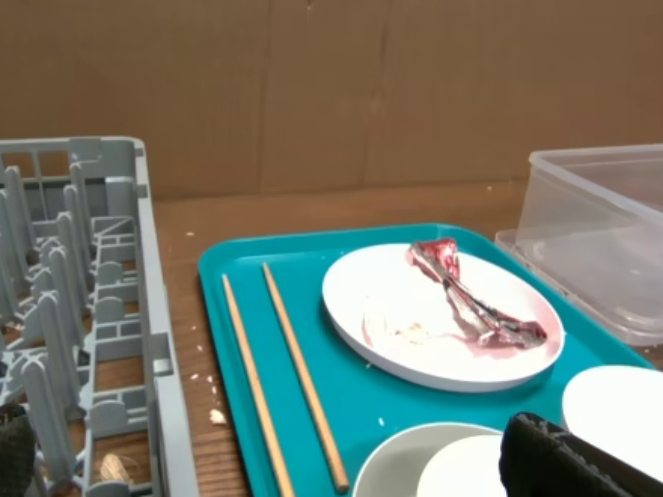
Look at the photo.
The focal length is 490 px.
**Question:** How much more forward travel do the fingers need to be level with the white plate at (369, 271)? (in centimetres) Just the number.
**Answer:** 32.2

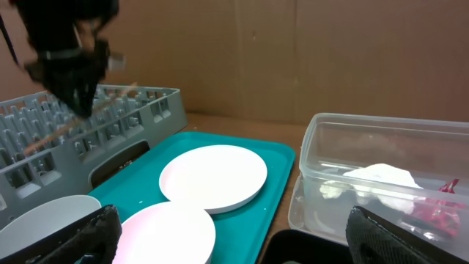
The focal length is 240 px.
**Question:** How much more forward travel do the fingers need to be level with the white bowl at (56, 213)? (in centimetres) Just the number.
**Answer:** 17.6

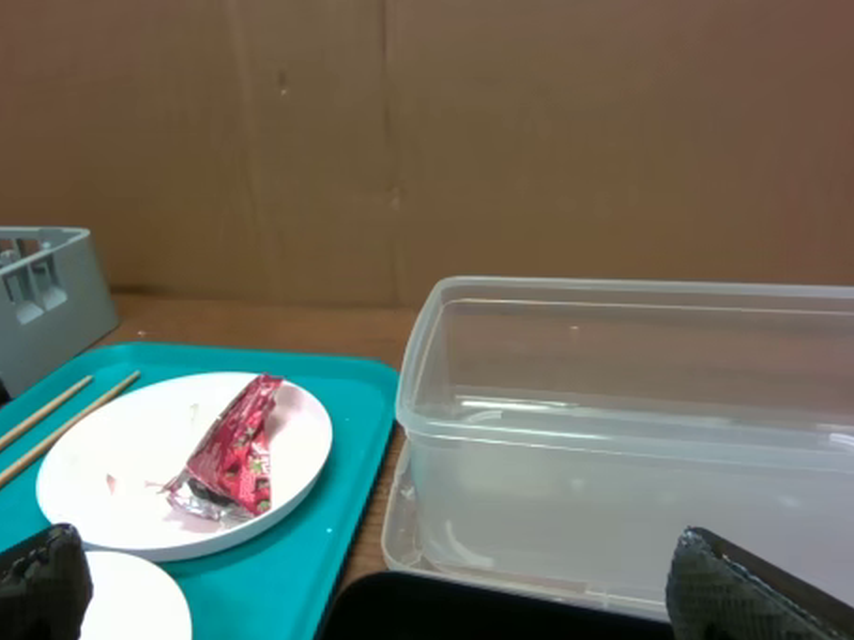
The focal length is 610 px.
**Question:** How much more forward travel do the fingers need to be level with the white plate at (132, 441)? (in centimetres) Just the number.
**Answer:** 28.5

